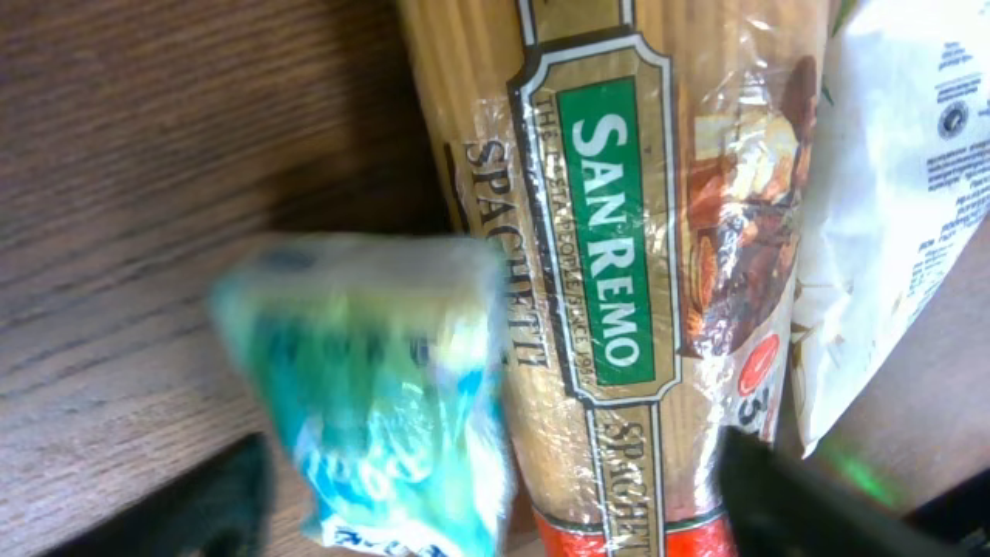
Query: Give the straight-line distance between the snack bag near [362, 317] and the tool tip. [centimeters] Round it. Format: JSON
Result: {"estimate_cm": 4}
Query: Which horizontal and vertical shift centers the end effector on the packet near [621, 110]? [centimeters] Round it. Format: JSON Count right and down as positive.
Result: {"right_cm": 2, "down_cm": -6}
